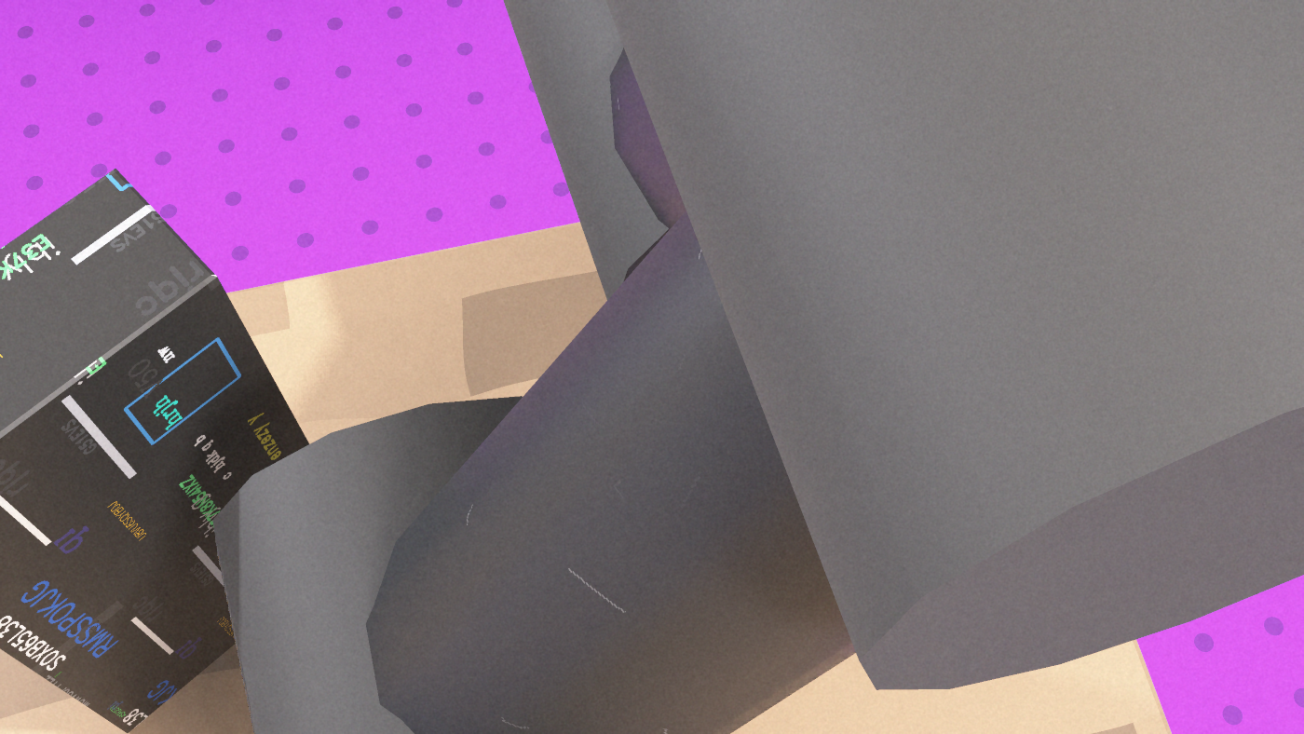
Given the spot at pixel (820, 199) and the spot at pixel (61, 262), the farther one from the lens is the spot at pixel (61, 262).
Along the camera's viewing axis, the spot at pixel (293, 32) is 1.405 m out.
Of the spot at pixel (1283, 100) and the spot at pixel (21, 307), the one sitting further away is the spot at pixel (21, 307).
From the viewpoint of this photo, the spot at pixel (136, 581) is 0.386 m away.
